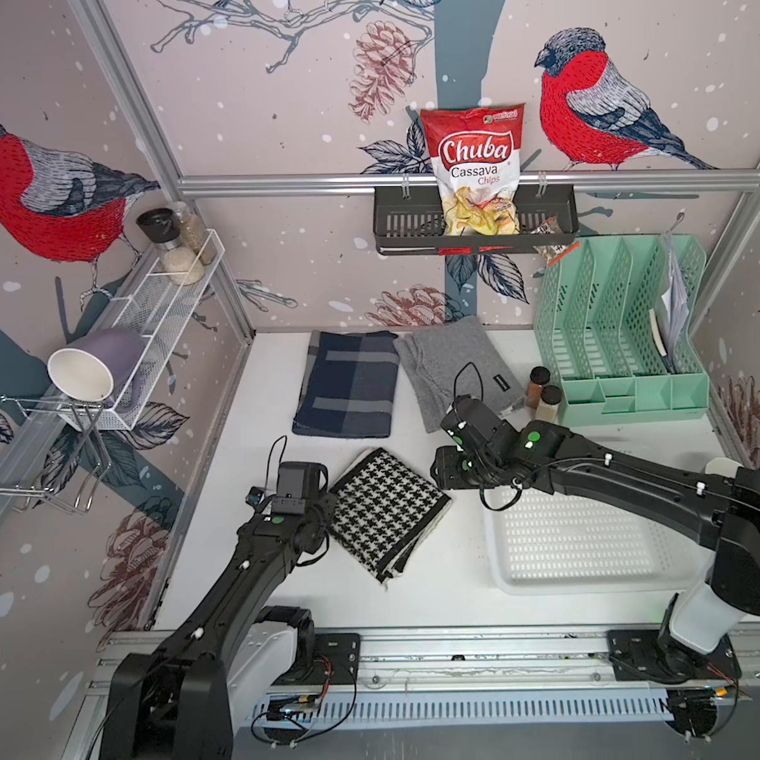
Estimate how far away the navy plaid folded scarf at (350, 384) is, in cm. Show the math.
Edges: (303, 379), (396, 388)
Real size ≈ 22.8 cm
Size in the image = √((396 - 303)² + (388 - 379)²) = 93 px
Focal length ≈ 460 px
Depth = focal length · real size / size in the image = 460 · 22.8 / 93 = 112.8 cm
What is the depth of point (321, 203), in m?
1.025
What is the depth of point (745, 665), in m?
0.744
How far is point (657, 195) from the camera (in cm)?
102.3
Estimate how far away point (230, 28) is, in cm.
76.8
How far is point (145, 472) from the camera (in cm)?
88.5
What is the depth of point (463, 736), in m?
0.688
